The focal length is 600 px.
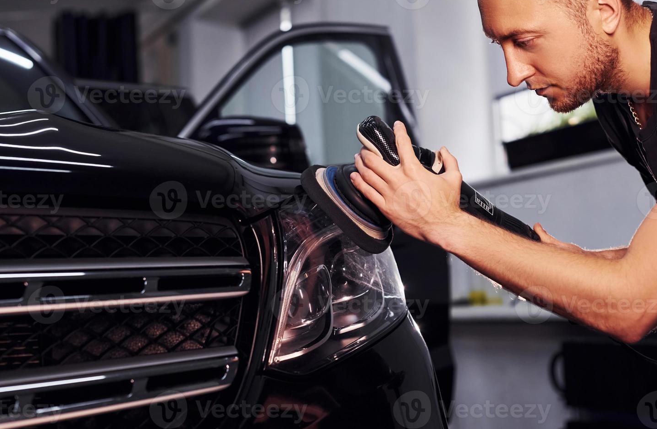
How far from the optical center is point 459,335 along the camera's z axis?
3295 mm

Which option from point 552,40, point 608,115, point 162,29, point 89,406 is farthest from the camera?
point 162,29

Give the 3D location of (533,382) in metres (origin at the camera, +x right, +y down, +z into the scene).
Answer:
(0.99, 0.81, 2.90)

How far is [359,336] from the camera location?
882mm

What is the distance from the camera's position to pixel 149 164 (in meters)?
0.79

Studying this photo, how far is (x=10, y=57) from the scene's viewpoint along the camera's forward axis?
1.63 metres

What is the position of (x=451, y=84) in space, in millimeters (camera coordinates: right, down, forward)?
(733, -773, 3586)

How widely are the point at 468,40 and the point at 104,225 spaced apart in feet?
10.7

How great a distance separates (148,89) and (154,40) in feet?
16.8

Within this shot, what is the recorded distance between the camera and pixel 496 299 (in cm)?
308

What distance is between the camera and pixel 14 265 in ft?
2.26

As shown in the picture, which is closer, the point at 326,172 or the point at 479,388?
the point at 326,172

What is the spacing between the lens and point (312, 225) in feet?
2.97

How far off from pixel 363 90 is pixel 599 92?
1189 millimetres

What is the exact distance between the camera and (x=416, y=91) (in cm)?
362

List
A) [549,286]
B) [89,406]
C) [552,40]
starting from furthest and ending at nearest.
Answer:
[552,40], [549,286], [89,406]

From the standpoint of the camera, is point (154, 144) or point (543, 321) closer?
point (154, 144)

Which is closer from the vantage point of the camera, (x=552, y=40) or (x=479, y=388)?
(x=552, y=40)

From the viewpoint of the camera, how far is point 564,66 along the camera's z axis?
118 centimetres

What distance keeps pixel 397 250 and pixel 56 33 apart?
600cm

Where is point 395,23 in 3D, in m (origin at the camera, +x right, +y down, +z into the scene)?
(0.42, -1.21, 3.80)

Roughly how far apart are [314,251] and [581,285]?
39 cm

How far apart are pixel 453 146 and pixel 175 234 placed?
2.89 metres
